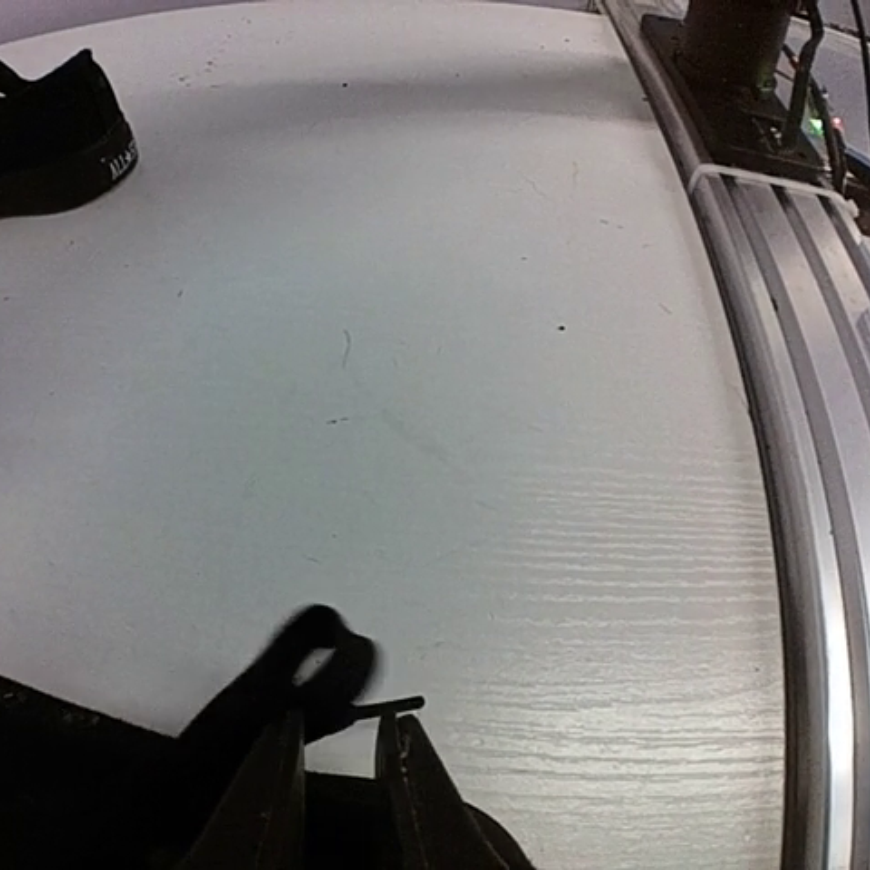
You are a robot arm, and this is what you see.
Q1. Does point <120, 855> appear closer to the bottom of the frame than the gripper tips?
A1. yes

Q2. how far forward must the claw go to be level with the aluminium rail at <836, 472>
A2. 0.078 m

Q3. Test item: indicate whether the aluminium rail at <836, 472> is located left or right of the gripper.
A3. right

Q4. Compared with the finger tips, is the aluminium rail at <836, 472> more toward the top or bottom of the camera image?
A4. top

